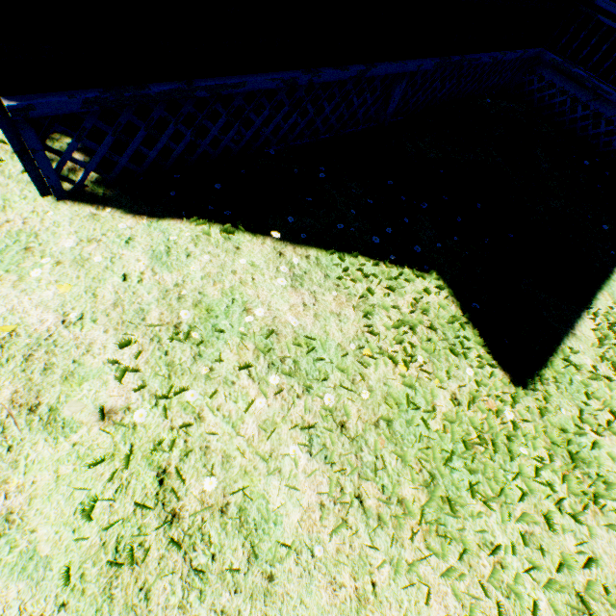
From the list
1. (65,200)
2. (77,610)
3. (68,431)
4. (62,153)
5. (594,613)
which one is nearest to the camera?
(77,610)

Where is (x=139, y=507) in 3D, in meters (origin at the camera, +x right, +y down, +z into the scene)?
(-1.01, 1.19, 1.84)

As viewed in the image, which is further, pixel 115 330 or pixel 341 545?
pixel 115 330

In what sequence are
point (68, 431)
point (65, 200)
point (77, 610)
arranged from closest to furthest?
1. point (77, 610)
2. point (68, 431)
3. point (65, 200)

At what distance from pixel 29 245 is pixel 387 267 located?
342cm

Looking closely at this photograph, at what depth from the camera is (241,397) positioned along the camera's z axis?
2.30 m

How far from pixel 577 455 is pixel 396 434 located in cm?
175

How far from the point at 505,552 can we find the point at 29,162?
193 inches

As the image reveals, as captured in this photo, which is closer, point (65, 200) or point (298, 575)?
point (298, 575)

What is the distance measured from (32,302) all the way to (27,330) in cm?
24

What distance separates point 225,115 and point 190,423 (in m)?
3.28

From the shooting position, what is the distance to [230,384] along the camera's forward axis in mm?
2330

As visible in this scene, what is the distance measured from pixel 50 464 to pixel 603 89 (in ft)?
34.8

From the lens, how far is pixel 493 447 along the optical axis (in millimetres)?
2561

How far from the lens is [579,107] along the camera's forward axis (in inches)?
276

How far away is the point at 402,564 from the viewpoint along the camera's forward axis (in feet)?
6.63

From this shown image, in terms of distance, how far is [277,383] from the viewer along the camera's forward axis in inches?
95.2

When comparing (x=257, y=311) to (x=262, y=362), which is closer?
(x=262, y=362)

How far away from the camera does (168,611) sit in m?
1.66

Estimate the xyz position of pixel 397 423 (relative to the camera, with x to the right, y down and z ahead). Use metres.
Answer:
(0.73, 0.93, 2.50)

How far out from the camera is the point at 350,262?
338 centimetres

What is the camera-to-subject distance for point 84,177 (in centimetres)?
304

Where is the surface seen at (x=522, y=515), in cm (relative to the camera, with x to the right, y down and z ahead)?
(163, 158, 234)
